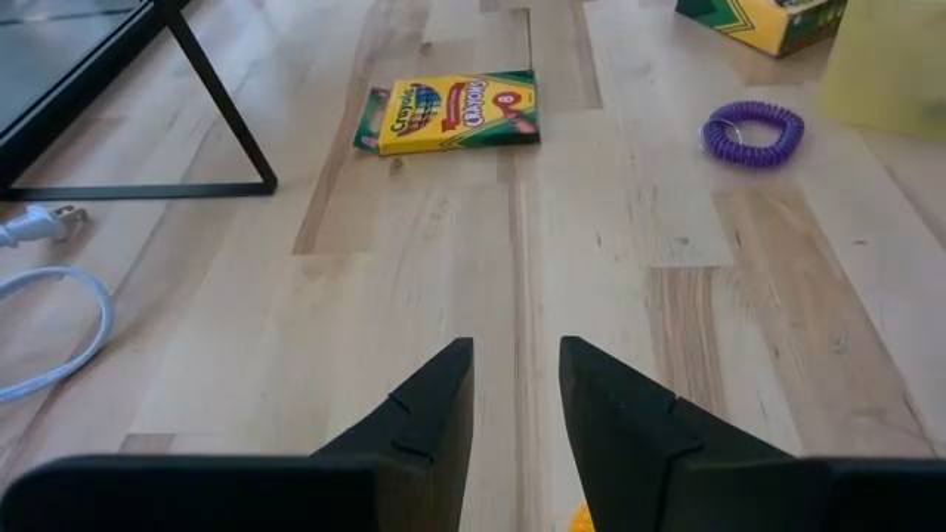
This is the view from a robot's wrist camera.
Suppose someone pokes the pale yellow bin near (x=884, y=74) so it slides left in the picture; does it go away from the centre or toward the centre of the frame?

toward the centre

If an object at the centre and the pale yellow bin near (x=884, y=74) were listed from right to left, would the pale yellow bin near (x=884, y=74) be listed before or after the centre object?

before

